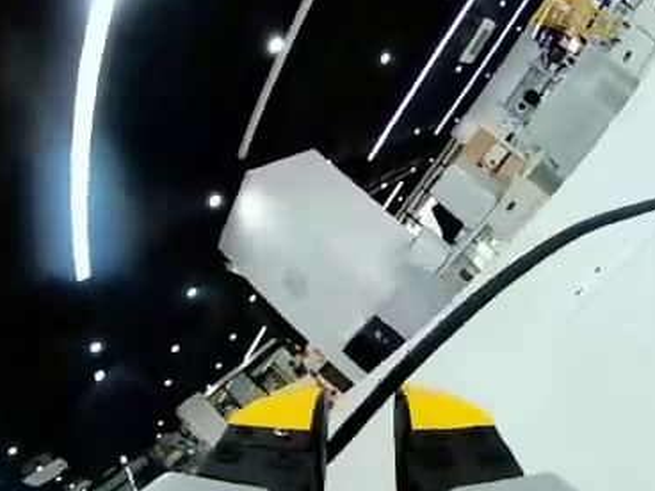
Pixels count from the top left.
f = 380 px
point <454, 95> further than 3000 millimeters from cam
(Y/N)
Y

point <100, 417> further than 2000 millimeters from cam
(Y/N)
Y

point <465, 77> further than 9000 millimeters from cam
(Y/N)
N

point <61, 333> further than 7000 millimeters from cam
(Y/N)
N

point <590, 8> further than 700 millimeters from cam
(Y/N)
Y

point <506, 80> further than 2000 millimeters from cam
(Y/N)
Y

